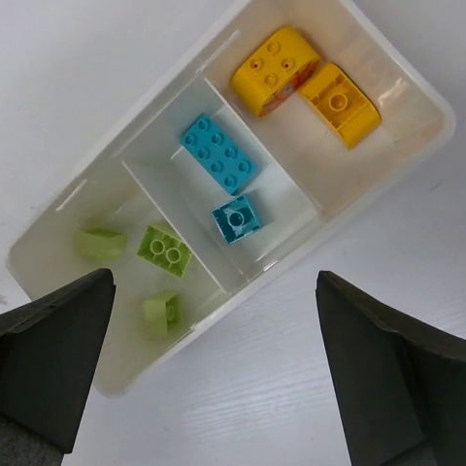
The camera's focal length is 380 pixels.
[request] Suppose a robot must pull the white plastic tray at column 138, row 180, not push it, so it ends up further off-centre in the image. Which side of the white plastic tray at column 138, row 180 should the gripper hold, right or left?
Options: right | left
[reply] left
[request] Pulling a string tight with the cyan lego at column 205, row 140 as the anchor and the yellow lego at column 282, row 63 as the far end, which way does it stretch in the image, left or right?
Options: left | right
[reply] right
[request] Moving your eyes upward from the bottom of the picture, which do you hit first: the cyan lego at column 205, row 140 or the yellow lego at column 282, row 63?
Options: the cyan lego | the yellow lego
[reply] the cyan lego
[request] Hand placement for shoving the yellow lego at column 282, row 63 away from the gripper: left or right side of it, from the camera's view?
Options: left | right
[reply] left
